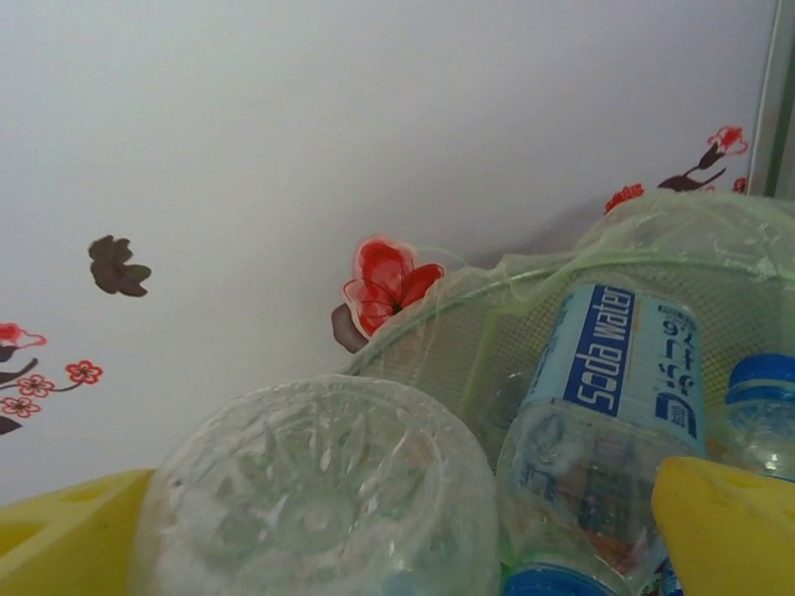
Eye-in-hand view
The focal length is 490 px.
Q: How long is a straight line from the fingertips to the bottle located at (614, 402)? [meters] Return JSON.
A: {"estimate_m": 0.077}
